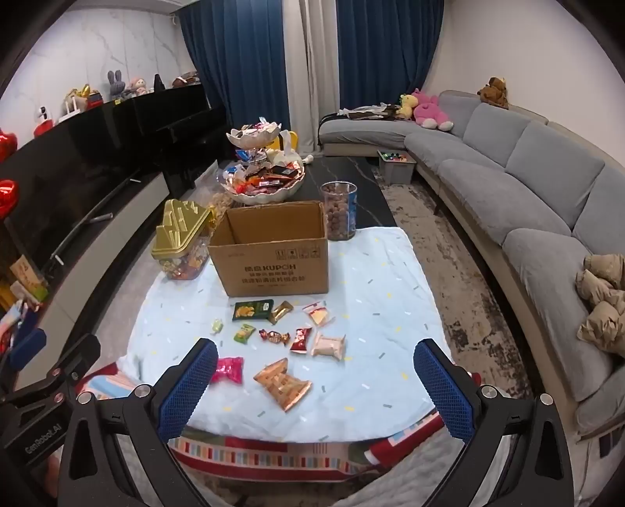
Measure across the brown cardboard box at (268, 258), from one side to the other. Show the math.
Actual span ≈ 20.6 cm
Edges: (266, 205), (270, 295)
Apparent span = √((270 - 266)² + (295 - 205)²) = 90 px
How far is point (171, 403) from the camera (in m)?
0.062
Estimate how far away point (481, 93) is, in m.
1.314
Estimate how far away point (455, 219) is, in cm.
136.3
